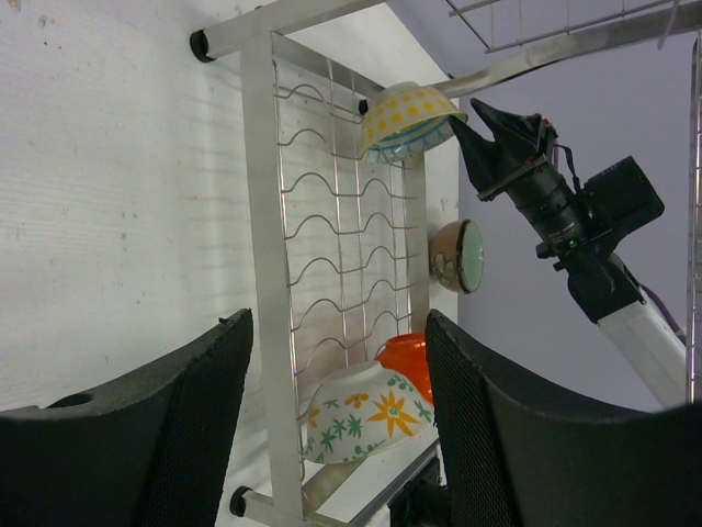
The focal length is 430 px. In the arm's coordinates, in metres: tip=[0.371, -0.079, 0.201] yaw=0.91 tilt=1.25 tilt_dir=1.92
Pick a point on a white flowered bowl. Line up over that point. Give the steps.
White flowered bowl: at (366, 408)
Where the gripper would land: (60, 322)
Gap right in the picture ≈ 0.174 m
Gap up in the picture ≈ -0.070 m
Picture right, in the arm's axes = (cos(yaw), sin(yaw)) = (cos(0.91), sin(0.91)) = (0.614, 0.790)
Picture up, in the arm's axes = (-sin(yaw), cos(yaw)) = (-0.790, 0.614)
Move = gap right × picture right + gap up × picture up = 0.174 × (0.614, 0.790) + (-0.070) × (-0.790, 0.614) = (0.162, 0.094) m
Goal = tip + move = (0.371, -0.079) + (0.162, 0.094) = (0.533, 0.015) m
Length of the move = √(0.162² + 0.094²) = 0.187 m
Already lined up (within 0.02 m)? 0.187 ≥ 0.02, so no
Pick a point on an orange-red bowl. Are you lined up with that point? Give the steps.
Orange-red bowl: at (403, 356)
Where the gripper would land: (60, 322)
Gap right in the picture ≈ 0.307 m
Gap up in the picture ≈ -0.045 m
Picture right, in the arm's axes = (cos(yaw), sin(yaw)) = (cos(0.91), sin(0.91)) = (0.614, 0.790)
Picture up, in the arm's axes = (-sin(yaw), cos(yaw)) = (-0.790, 0.614)
Move = gap right × picture right + gap up × picture up = 0.307 × (0.614, 0.790) + (-0.045) × (-0.790, 0.614) = (0.224, 0.215) m
Goal = tip + move = (0.371, -0.079) + (0.224, 0.215) = (0.595, 0.136) m
Length of the move = √(0.224² + 0.215²) = 0.310 m
Lined up (within 0.02 m)? 0.310 ≥ 0.02, so no
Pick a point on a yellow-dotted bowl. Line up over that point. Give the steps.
Yellow-dotted bowl: at (406, 121)
Where the gripper would land: (60, 322)
Gap right in the picture ≈ 0.236 m
Gap up in the picture ≈ 0.185 m
Picture right, in the arm's axes = (cos(yaw), sin(yaw)) = (cos(0.91), sin(0.91)) = (0.614, 0.790)
Picture up, in the arm's axes = (-sin(yaw), cos(yaw)) = (-0.790, 0.614)
Move = gap right × picture right + gap up × picture up = 0.236 × (0.614, 0.790) + 0.185 × (-0.790, 0.614) = (-0.001, 0.300) m
Goal = tip + move = (0.371, -0.079) + (-0.001, 0.300) = (0.370, 0.221) m
Length of the move = √((-0.001)² + 0.300²) = 0.300 m
Already lined up (within 0.02 m)? 0.300 ≥ 0.02, so no
